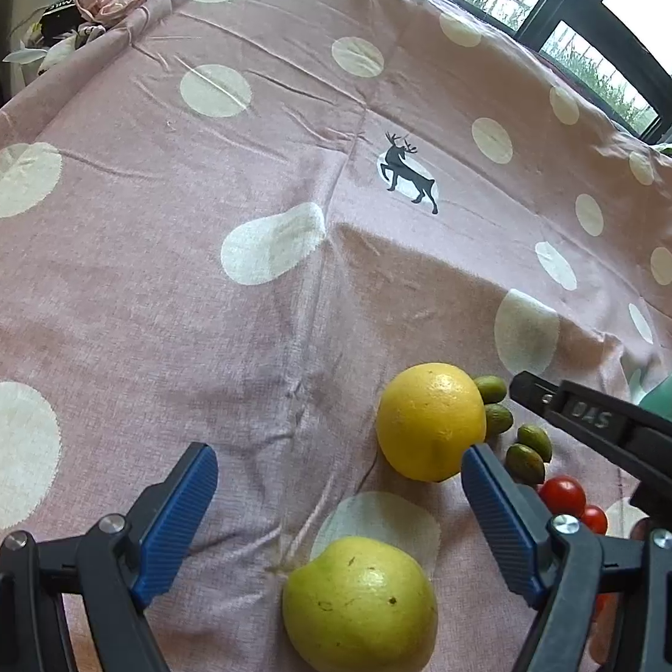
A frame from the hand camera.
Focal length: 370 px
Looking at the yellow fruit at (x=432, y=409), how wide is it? 49 millimeters
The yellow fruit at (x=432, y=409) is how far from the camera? 150 millimeters
